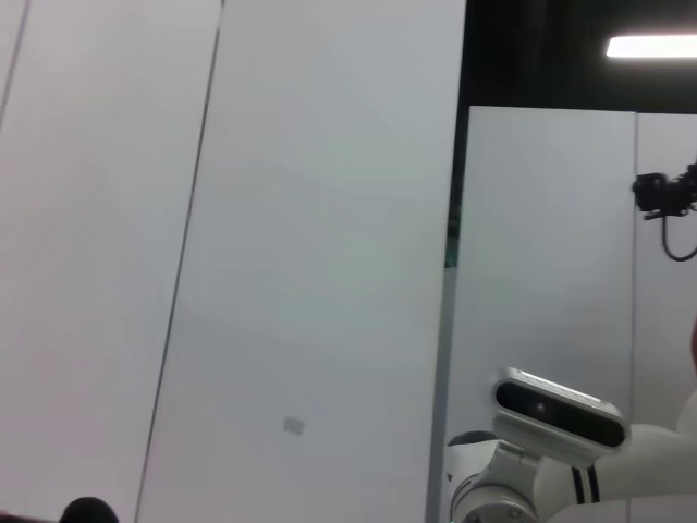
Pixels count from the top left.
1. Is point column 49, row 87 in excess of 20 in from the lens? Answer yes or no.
yes
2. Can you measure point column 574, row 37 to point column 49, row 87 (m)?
Approximately 3.543 m.
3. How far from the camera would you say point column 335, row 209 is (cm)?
I'd estimate 94.6 cm.
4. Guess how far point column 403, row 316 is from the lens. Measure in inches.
36.1 in or so.
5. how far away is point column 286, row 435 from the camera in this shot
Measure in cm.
Depth: 88.0 cm.
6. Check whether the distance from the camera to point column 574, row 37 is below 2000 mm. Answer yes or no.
no
